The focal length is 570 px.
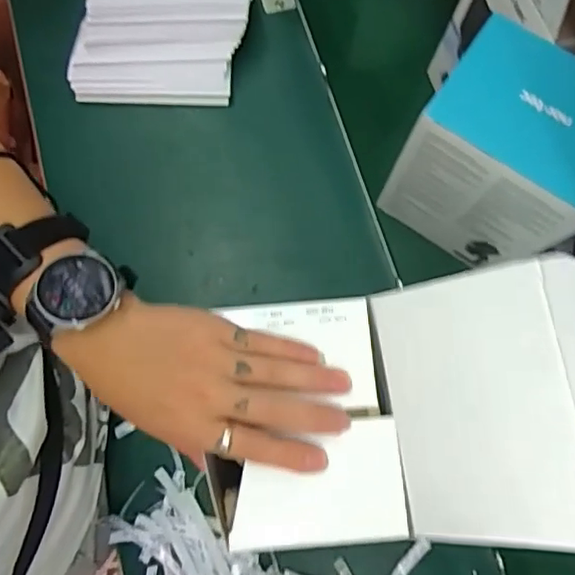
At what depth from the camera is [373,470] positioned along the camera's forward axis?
1.230ft

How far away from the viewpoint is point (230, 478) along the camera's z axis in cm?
39.2

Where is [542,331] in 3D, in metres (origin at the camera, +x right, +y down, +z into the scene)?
(0.140, 0.023, 0.314)

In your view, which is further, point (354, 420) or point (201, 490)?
point (201, 490)

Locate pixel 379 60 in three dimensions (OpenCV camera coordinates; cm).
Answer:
(15.1, -36.9, 88.2)

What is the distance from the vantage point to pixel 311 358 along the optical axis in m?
0.37

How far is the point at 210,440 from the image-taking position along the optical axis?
0.36 meters

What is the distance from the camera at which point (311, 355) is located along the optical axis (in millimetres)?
374

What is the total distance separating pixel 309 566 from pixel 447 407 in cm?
30.9

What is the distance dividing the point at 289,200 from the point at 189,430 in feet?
1.29

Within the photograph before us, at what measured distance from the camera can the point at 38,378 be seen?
0.40 m

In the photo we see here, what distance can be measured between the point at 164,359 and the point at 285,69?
468mm

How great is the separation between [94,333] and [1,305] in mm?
73

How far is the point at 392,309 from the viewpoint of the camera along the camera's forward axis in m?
0.38

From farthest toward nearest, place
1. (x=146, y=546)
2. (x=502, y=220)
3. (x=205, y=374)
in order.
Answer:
(x=146, y=546)
(x=502, y=220)
(x=205, y=374)

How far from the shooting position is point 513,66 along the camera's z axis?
419 mm

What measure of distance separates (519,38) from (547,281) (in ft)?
0.73

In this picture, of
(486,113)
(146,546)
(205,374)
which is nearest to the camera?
(205,374)

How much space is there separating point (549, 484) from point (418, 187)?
30.4 cm

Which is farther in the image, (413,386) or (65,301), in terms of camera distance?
(413,386)

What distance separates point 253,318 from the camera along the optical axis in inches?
15.21

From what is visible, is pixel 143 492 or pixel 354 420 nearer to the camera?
pixel 354 420

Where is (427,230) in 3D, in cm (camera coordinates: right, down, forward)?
(15.5, -6.5, 62.1)
